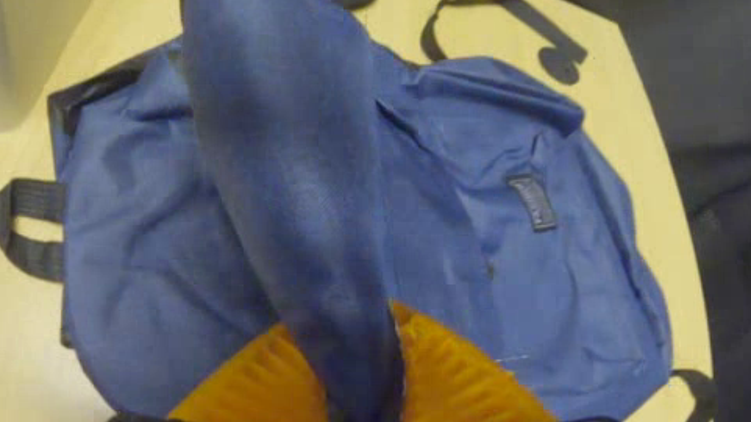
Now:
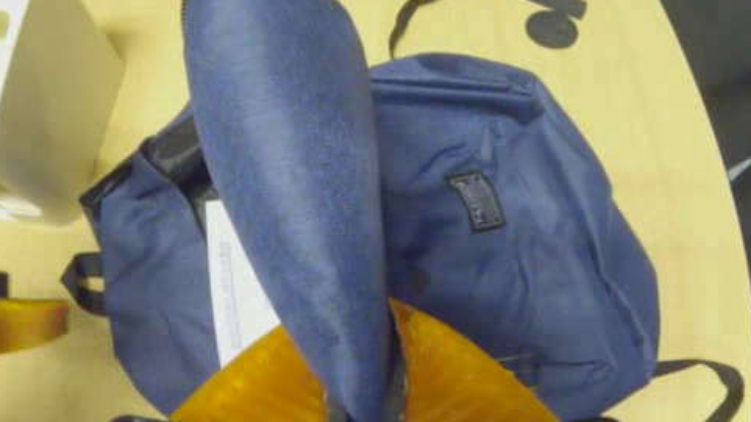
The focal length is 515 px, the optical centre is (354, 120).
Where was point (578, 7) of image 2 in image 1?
[579, 53]
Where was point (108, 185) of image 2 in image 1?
[95, 88]
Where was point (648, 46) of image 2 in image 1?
[629, 101]
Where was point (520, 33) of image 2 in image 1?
[534, 61]
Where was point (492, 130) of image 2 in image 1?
[543, 139]
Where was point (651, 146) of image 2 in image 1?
[633, 187]
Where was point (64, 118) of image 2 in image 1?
out of view
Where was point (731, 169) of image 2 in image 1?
hidden
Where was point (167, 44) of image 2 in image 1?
out of view
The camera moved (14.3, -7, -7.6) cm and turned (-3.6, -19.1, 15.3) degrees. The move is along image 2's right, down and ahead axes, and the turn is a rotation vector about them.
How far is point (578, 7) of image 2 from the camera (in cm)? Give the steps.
Same point in image 1: (579, 53)
Lens distortion: too large to triangulate
Estimated depth ≈ 51.3 cm
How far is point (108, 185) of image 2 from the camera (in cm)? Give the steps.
Same point in image 1: (95, 88)
Lens distortion: too large to triangulate
Estimated depth ≈ 37.8 cm
